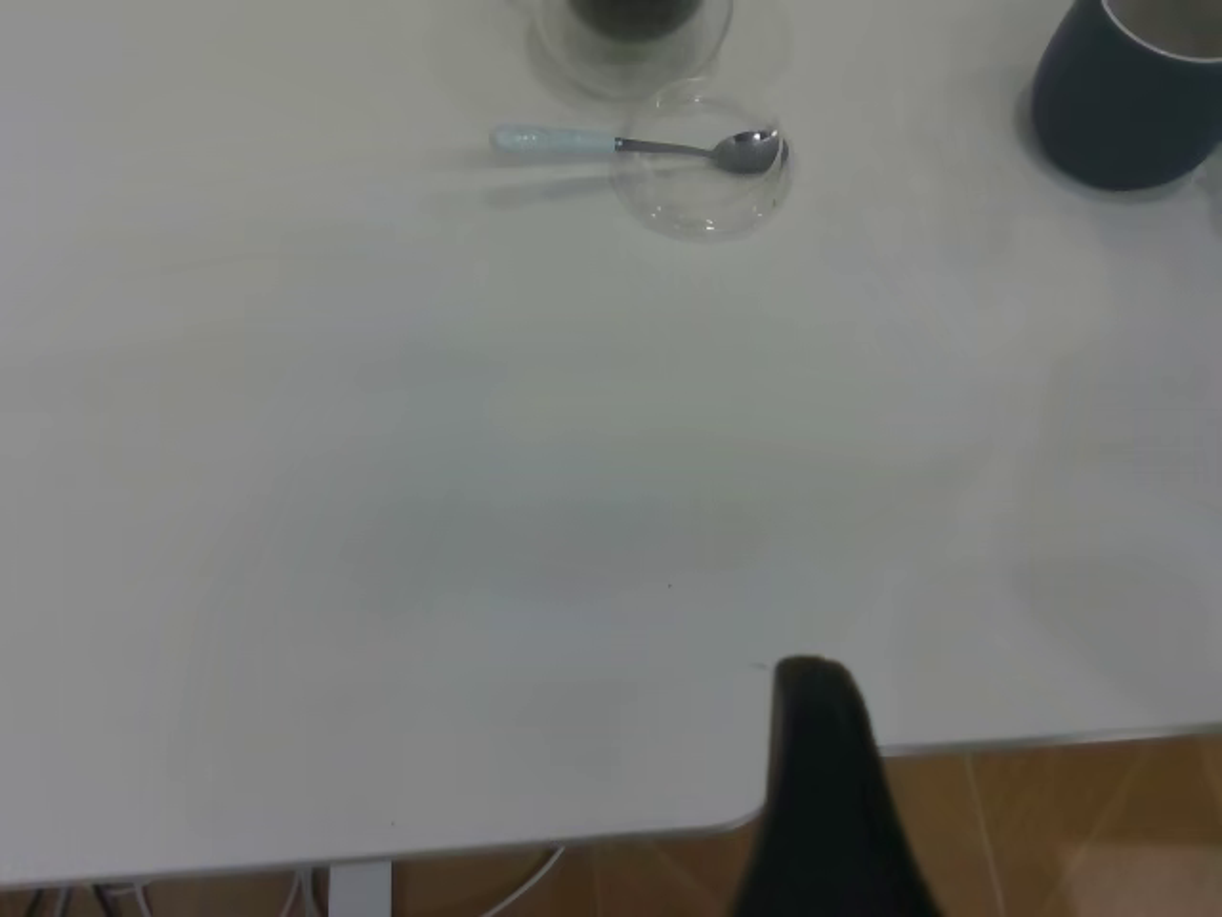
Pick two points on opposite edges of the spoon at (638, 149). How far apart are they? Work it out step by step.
True size ≈ 14.3 cm
Opposite edges: (493, 146), (777, 152)
Apparent size = √((777 − 493)² + (152 − 146)²) = 284 px
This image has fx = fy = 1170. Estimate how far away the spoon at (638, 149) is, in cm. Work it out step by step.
Distance from the camera = focal length × true size ÷ apparent size = 1170 × 14.3 ÷ 284 = 58.9 cm
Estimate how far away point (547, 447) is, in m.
0.524
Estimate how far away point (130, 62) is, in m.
0.609
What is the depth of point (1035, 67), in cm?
62.3
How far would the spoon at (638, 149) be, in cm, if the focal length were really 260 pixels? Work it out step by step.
Distance from the camera = focal length × true size ÷ apparent size = 260 × 14.3 ÷ 284 = 13.1 cm
